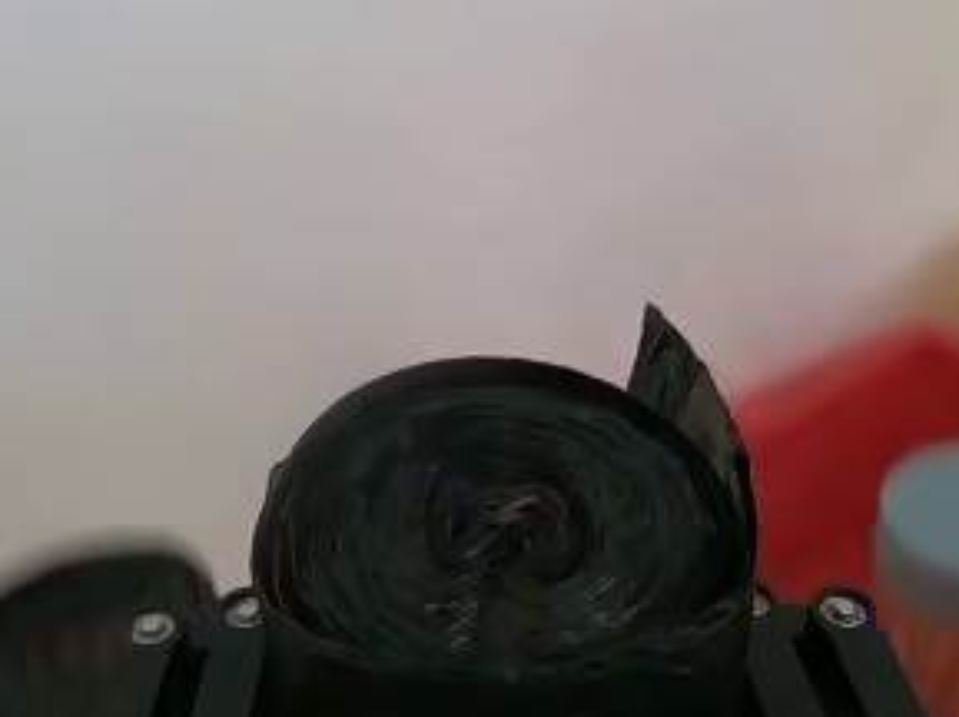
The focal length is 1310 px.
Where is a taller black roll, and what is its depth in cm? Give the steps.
Location: (499, 546)
Edges: (253, 564), (754, 544)
Size in the image = sqrt((754 - 253)^2 + (564 - 544)^2) = 501 px
Actual size ≈ 5.2 cm
Depth = focal length * actual size / size in the image = 1310 * 5.2 / 501 = 13.6 cm
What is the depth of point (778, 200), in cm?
38.9
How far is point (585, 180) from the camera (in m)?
0.34
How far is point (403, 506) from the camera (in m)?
0.14
